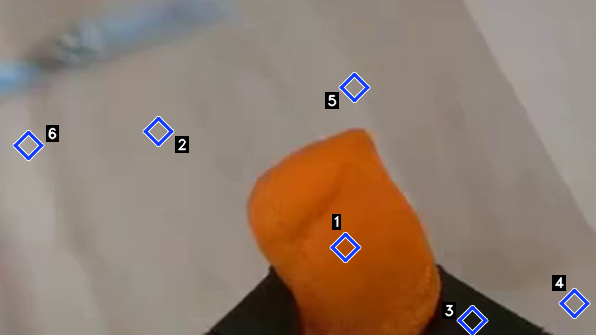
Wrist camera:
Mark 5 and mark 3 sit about 14.3 centimetres from each other.
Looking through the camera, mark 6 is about 27.2 centimetres away.
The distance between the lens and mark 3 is 7.7 centimetres.
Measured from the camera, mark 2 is 24.2 centimetres away.
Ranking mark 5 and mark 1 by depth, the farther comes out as mark 5.
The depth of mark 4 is 16.9 centimetres.
